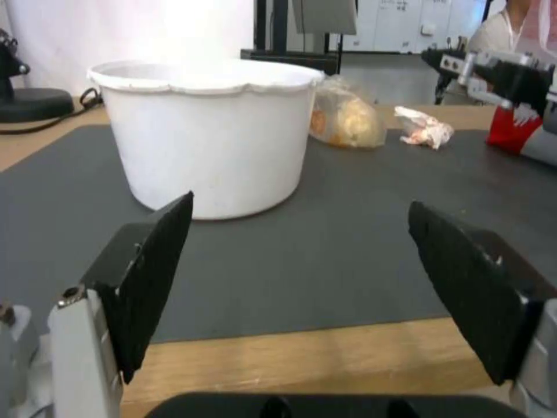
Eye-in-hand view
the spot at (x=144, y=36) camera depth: 27.5 inches.
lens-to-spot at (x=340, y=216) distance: 10.9 inches.
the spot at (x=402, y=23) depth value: 108.7 inches.
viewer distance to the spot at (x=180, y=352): 6.1 inches.
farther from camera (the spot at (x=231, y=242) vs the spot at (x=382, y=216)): The spot at (x=382, y=216).
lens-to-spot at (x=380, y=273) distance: 8.4 inches.
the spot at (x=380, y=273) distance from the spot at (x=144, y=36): 28.8 inches.
